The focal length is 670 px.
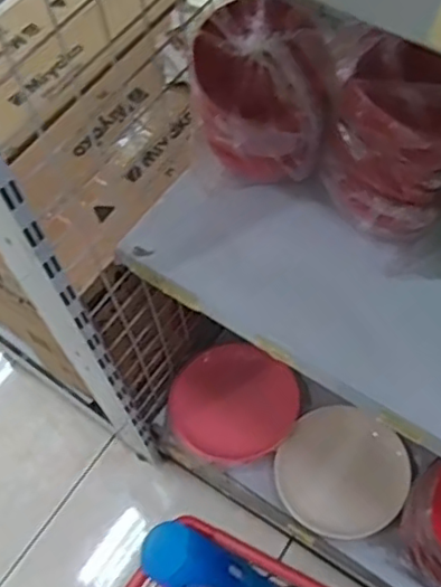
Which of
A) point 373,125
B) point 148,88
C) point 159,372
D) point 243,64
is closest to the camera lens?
point 373,125

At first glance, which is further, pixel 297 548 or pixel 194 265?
pixel 297 548

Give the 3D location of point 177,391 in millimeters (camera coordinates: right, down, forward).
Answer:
(-75, 172, 1171)

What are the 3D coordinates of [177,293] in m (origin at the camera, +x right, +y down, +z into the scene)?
(-0.051, 0.000, 0.803)

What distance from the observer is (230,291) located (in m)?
0.788

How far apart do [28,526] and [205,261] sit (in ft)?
2.679

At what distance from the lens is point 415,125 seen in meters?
0.628

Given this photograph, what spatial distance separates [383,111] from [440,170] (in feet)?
0.260

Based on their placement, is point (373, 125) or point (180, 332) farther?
point (180, 332)

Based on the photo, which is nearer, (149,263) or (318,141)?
(318,141)

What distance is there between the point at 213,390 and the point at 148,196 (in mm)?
384

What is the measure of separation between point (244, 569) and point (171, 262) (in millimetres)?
357

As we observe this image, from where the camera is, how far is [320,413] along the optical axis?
1142mm

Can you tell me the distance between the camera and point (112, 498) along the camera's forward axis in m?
1.356

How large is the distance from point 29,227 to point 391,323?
39.6cm

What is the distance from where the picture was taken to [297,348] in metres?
0.756

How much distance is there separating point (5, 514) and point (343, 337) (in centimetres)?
91.0

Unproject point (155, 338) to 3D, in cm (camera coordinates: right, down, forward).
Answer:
(-10.9, 7.5, 112.6)

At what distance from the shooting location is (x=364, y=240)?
0.772m

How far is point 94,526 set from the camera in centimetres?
133.3

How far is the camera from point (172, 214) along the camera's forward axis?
83.9 cm

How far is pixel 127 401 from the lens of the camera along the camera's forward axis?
101.6 centimetres

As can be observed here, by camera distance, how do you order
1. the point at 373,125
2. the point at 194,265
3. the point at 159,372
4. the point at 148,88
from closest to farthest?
the point at 373,125
the point at 194,265
the point at 148,88
the point at 159,372
